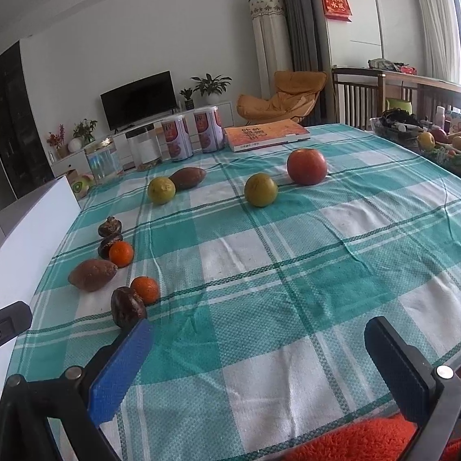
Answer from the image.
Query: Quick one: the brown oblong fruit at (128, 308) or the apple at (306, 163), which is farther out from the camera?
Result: The apple is further.
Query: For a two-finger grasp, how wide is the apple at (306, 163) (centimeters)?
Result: It measures about 6.6 centimeters.
